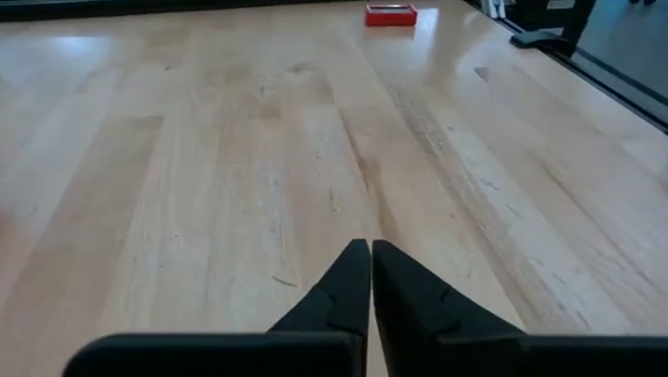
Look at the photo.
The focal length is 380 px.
From the lens, pixel (256, 230) is about 20.6 cm away.
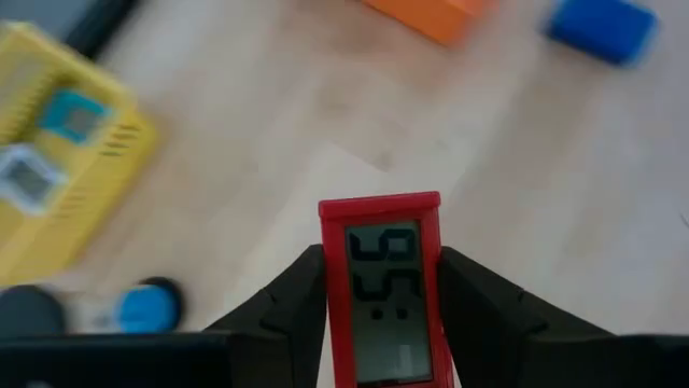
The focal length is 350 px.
From the lens, pixel (571, 96) is about 23.9 cm away.
